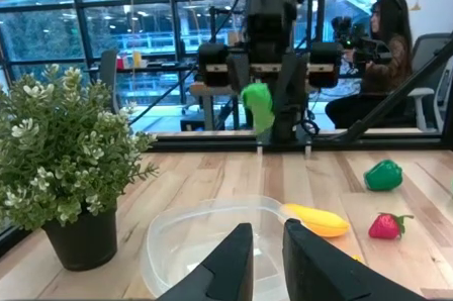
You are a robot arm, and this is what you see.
1. How far in front of the end effector tip, along its axis, is the strawberry? Round it.
Roughly 27 cm
2. Must the jaws be moved left so they line up with the strawberry? True or false?
False
